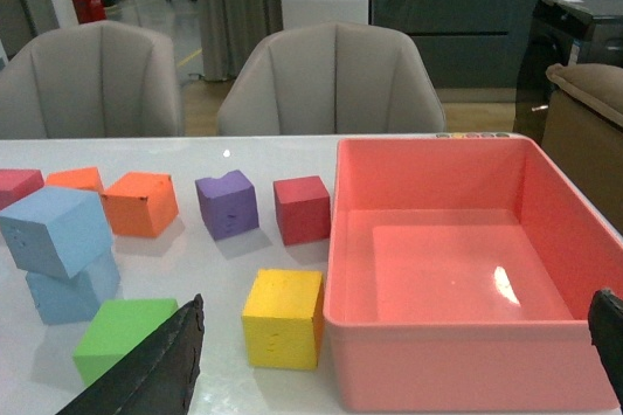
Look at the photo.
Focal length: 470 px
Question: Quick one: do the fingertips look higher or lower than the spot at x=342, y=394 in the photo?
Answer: In the photo, the fingertips appear higher than the spot at x=342, y=394.

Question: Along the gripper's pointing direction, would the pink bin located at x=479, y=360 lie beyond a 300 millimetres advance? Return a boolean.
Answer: false

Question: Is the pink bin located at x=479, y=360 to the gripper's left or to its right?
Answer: With respect to the fingers, the pink bin located at x=479, y=360 is located on the right.

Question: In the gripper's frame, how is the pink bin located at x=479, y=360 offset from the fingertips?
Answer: The TCP reaches the pink bin located at x=479, y=360 after a tool-frame translation of 91 millimetres right, 193 millimetres down and 154 millimetres forward.

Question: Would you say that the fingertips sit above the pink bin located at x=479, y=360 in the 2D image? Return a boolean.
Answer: True.

